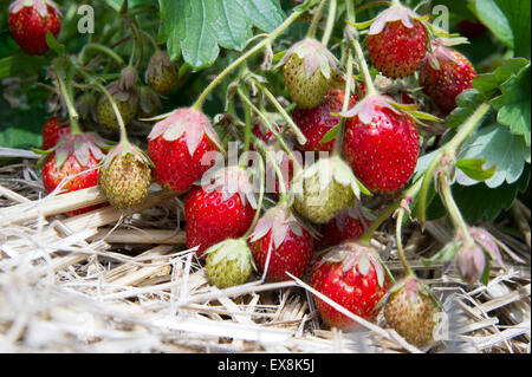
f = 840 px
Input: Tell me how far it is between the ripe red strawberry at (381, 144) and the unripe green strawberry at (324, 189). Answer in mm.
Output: 29
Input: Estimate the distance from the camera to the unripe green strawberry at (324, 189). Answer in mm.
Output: 330
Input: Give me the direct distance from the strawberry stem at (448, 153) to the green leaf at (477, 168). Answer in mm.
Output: 14
